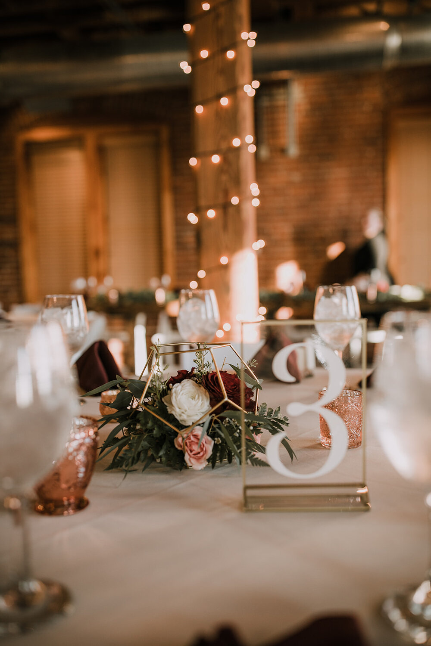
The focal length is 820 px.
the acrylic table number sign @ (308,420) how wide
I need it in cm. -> about 13.1cm
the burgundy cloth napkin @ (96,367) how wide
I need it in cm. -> about 8.6cm
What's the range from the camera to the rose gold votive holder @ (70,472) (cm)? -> about 81.3cm
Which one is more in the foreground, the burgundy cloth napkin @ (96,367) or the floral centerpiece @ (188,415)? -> the floral centerpiece
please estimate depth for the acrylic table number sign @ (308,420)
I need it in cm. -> about 91.3cm
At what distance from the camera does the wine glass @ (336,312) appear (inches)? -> about 46.9in
